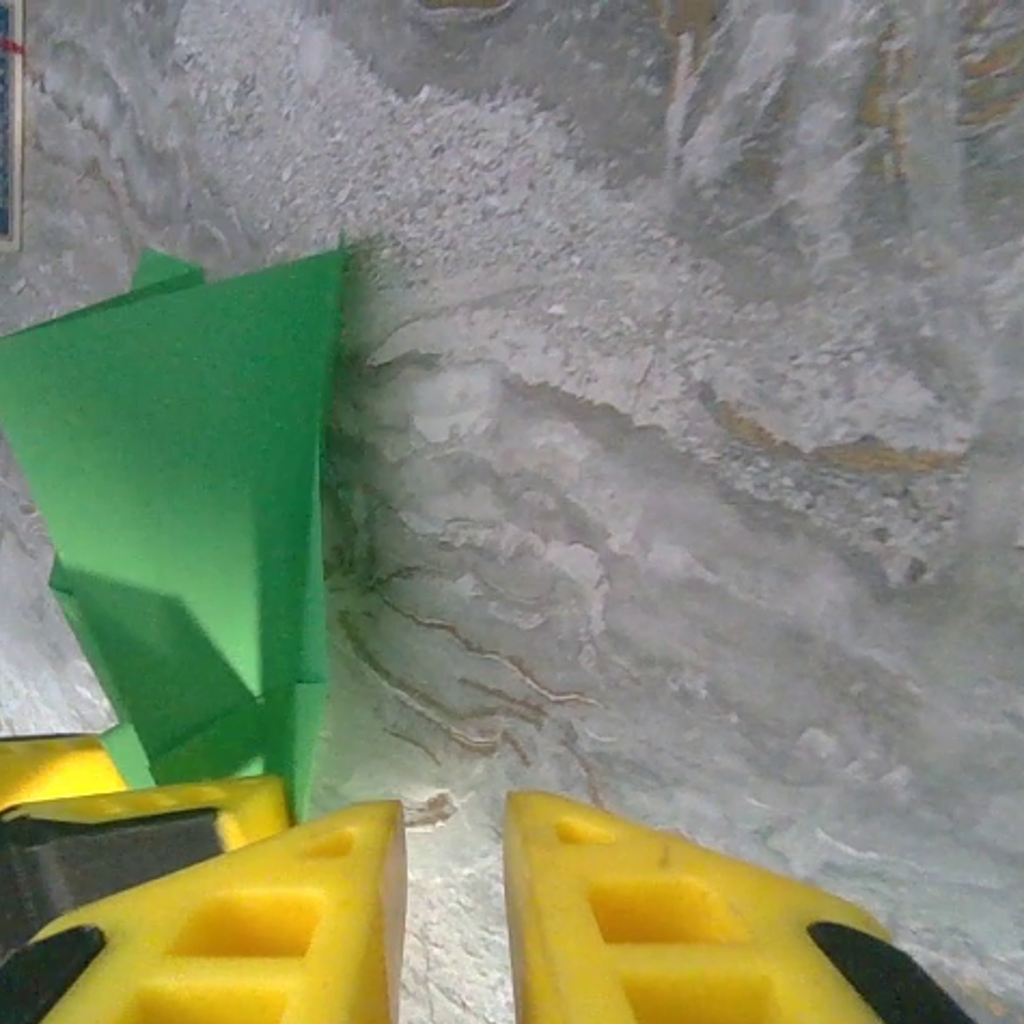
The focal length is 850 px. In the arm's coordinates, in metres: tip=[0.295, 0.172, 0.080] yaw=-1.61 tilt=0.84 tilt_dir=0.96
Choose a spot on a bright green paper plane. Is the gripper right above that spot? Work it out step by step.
Bright green paper plane: at (186, 475)
Going straight down, the gripper lands at: (720, 716)
Gap right in the picture ≈ -0.113 m
Gap up in the picture ≈ 0.044 m
Picture right, in the arm's axes = (cos(yaw), sin(yaw)) = (cos(-1.61), sin(-1.61)) = (-0.039, -0.999)
Picture up, in the arm's axes = (-sin(yaw), cos(yaw)) = (0.999, -0.039)
Move = gap right · picture right + gap up · picture up = -0.113 · (-0.039, -0.999) + 0.044 · (0.999, -0.039) = (0.048, 0.111) m
Goal = tip + move = (0.295, 0.172) + (0.048, 0.111) = (0.343, 0.283) m
Distance to move = √(0.048² + 0.111²) = 0.121 m
Lined up (within 0.02 m)? 0.121 ≥ 0.02, so no
